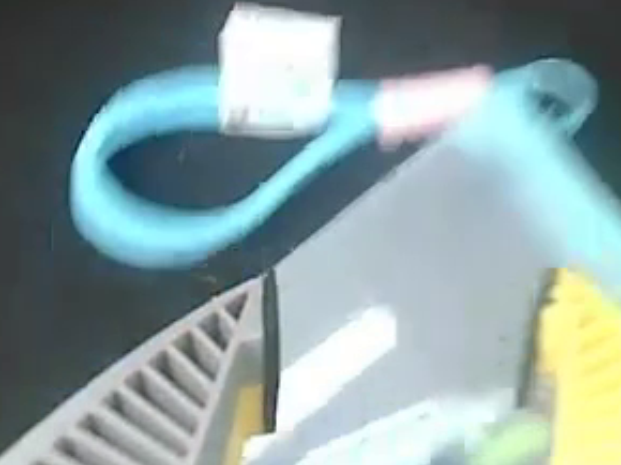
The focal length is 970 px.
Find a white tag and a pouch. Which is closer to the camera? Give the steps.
White tag: pixel (281, 69), depth ≈ 29.6 cm
Pouch: pixel (397, 463), depth ≈ 26.1 cm
Depths: 26.1 < 29.6
Closer to the camera: pouch
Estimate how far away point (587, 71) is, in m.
0.297
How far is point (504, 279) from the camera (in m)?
0.276
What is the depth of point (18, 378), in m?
0.267
